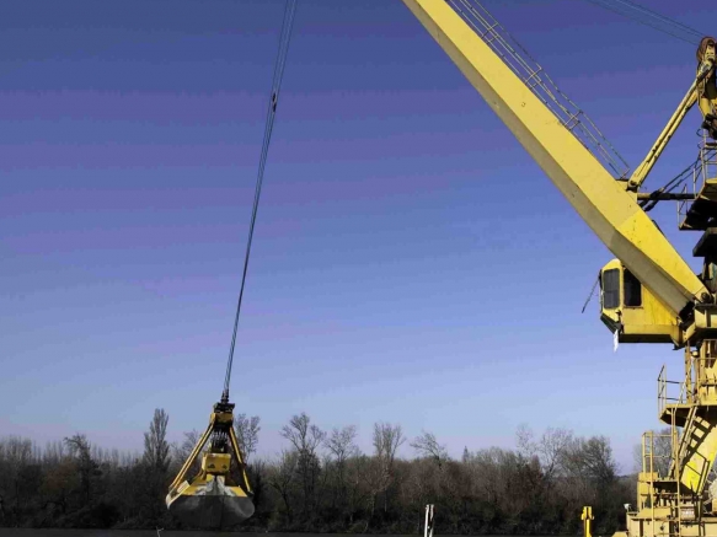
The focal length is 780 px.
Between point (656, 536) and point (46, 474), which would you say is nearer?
point (656, 536)

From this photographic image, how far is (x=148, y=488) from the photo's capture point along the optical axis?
56924 mm

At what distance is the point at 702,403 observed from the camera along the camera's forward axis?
14335mm

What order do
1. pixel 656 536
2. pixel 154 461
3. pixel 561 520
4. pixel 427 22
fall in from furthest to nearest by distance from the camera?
pixel 154 461 > pixel 561 520 > pixel 427 22 > pixel 656 536

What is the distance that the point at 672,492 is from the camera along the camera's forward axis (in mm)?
14195

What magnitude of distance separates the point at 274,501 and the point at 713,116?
46782 mm

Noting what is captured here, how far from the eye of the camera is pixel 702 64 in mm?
15206

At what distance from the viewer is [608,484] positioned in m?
52.6

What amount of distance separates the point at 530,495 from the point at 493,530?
327 cm

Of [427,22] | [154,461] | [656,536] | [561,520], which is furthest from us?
[154,461]

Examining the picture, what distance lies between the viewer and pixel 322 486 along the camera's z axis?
2235 inches

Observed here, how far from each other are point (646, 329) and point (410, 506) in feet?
131

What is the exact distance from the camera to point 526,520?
165 ft

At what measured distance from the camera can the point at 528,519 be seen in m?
50.4

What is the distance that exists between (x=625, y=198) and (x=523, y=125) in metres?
2.54

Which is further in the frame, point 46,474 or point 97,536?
point 46,474

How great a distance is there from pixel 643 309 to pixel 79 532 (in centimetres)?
4855

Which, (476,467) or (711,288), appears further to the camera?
(476,467)

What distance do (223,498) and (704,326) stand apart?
9.71 m

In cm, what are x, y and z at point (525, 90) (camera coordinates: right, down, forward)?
(349, -371, 1579)

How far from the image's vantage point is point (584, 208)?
1505 cm

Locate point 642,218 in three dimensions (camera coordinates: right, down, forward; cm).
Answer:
(550, -98, 1454)

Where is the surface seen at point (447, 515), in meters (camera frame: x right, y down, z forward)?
(5.96, 16.30, 51.72)
